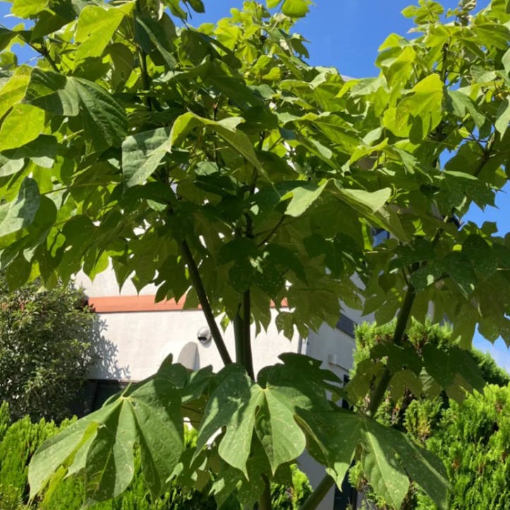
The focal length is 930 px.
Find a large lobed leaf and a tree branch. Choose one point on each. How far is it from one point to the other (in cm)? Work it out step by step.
Large lobed leaf: at (121, 436), depth ≈ 191.2 cm
Tree branch: at (369, 413), depth ≈ 240.6 cm
Gap in the image plane ≈ 55.0 cm
Depth gap = 240.6 - 191.2 = 49.4 cm
Total distance = √(gap in the image plane² + depth gap²) = √(55.0² + 49.4²) = 73.9 cm
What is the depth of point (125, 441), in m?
1.906
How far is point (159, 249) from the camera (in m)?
2.533
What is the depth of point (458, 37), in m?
2.310
